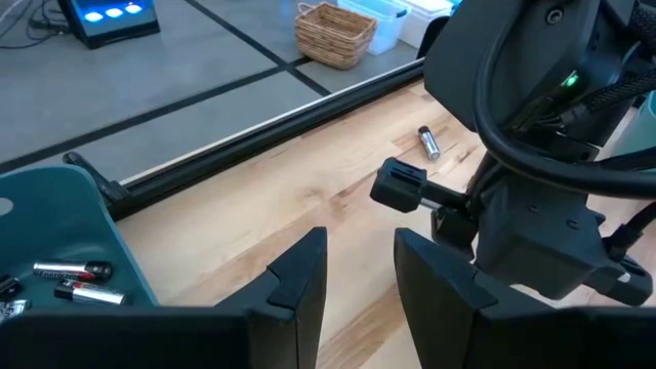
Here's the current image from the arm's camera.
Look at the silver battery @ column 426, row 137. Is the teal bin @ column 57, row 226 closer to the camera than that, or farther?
closer
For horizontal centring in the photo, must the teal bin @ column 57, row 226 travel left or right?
right
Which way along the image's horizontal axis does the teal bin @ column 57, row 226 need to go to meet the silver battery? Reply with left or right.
right
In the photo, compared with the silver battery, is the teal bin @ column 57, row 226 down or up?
down
